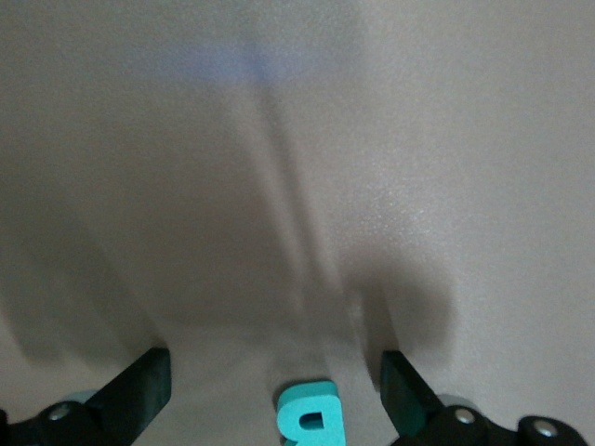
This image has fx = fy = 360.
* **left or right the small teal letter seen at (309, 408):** right
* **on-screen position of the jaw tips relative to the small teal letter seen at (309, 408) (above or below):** above
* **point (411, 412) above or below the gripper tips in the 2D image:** below
